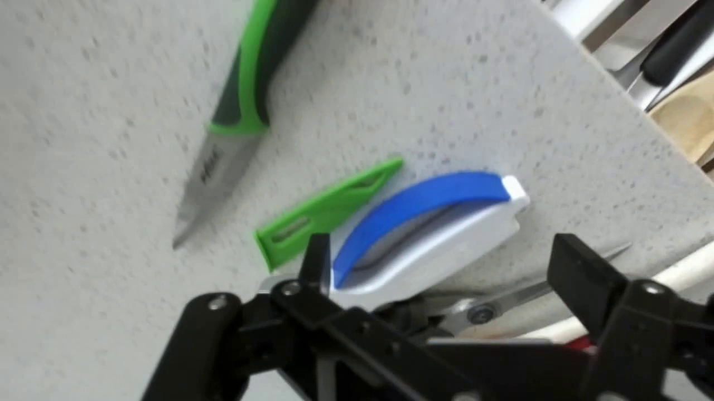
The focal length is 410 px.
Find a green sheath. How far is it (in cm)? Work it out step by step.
Location: (329, 211)
Endpoints: (261, 253), (403, 161)
Apparent span = √((403 - 261)² + (253 - 161)²) = 169 px
Real span ≈ 9.6 cm
Distance from the camera = focal length × real span / apparent span = 410 × 9.6 / 169 = 23.3 cm
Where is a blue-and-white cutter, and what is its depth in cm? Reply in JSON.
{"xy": [452, 253], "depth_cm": 22.7}
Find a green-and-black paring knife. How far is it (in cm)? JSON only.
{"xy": [240, 122], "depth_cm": 18.2}
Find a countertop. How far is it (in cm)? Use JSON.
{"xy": [84, 312], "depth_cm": 26.2}
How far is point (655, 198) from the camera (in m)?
0.232
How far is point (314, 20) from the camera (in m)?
0.167
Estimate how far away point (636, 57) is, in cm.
31.3
